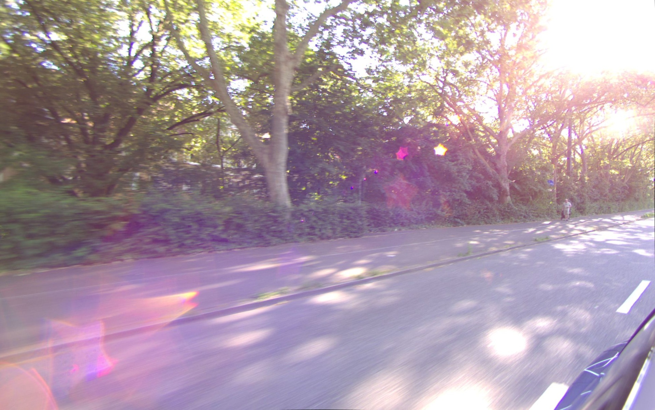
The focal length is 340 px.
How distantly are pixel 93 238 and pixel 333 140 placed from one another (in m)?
9.85

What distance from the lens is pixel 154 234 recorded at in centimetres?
805

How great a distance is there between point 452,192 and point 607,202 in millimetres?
35256

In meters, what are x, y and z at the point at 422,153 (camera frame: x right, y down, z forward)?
(5.64, -2.58, 19.30)

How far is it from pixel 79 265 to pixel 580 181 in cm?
4060

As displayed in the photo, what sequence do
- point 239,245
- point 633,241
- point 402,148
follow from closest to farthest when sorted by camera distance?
point 239,245 < point 633,241 < point 402,148

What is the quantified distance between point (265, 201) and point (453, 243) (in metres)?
6.32

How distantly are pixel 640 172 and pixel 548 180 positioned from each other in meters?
41.1

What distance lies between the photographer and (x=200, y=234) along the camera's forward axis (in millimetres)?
8797

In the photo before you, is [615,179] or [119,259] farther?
[615,179]

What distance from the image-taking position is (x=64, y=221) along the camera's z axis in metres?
7.53

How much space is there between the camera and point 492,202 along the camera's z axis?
832 inches

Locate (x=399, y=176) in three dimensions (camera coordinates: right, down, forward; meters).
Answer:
(3.98, -1.23, 17.50)

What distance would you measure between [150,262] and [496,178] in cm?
2103

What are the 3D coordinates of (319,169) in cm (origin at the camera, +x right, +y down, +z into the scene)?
(-17, -132, 1465)

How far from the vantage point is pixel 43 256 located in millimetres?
6986

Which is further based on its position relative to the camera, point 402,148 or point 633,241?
point 402,148

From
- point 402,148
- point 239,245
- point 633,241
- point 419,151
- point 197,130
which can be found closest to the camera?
point 239,245

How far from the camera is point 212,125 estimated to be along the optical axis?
25.4 meters

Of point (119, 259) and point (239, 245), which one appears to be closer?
point (119, 259)

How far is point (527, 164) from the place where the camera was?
74.7ft

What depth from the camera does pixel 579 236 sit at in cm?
1522

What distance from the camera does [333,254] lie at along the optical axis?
28.9 ft
